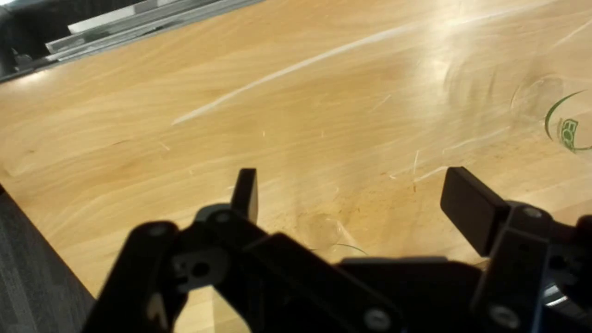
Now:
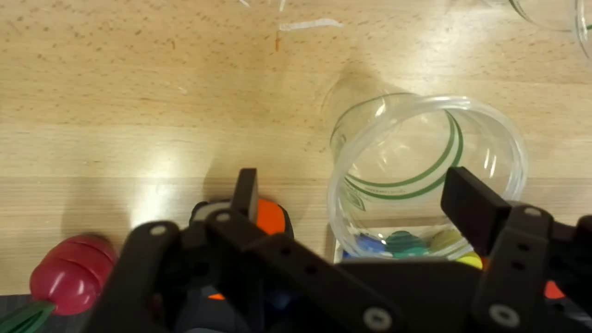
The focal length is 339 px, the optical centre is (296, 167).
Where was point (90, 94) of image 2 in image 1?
hidden
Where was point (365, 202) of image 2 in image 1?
hidden
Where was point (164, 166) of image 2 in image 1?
hidden
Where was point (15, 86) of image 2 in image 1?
hidden
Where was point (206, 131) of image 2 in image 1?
hidden
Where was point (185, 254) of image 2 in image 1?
on the gripper
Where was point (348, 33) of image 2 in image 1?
hidden
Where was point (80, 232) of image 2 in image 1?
out of view
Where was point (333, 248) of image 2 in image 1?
hidden
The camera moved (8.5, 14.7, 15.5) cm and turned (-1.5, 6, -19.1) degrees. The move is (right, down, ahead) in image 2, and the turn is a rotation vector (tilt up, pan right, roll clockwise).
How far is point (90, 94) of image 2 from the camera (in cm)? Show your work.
In image 1: hidden, so can't triangulate
Depth ~ 21.1 cm
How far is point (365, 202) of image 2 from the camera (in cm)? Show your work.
In image 1: hidden, so can't triangulate
Depth ~ 26.6 cm
